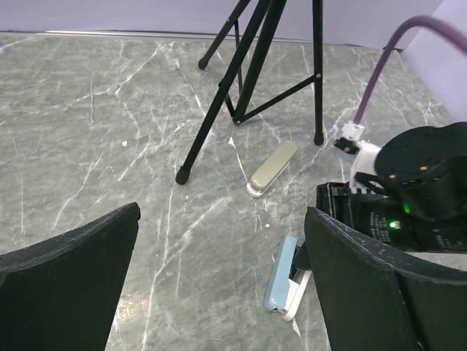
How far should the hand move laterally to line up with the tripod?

About 39 mm to the right.

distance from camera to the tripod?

Depth: 292 mm.

